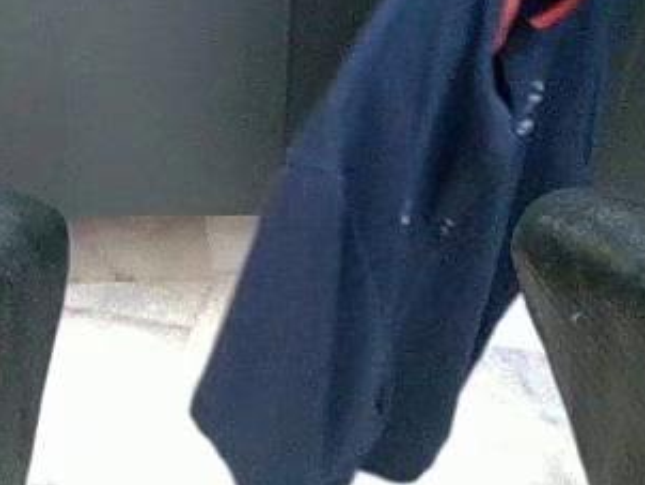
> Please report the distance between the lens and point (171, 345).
112.1 cm
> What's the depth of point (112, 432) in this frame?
101.5 cm
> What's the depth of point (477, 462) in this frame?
102.5 cm
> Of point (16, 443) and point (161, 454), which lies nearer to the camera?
point (16, 443)
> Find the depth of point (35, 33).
81.6 cm
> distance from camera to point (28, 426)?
8.6 cm
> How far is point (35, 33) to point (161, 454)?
49.3 cm
